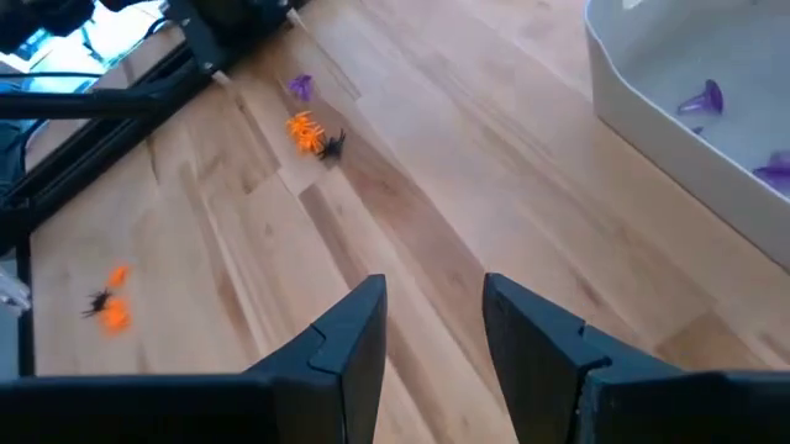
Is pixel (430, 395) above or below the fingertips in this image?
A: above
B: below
B
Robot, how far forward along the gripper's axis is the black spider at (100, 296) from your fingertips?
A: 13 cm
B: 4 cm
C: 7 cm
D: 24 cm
D
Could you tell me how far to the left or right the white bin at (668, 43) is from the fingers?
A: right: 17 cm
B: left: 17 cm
A
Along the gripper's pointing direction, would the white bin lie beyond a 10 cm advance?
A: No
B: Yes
B
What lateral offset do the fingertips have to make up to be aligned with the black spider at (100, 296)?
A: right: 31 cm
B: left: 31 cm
B
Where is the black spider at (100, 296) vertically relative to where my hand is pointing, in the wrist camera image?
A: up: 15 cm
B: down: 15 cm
B
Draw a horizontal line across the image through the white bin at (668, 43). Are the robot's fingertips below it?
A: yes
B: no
A
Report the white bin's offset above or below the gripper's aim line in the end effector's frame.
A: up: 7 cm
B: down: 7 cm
A
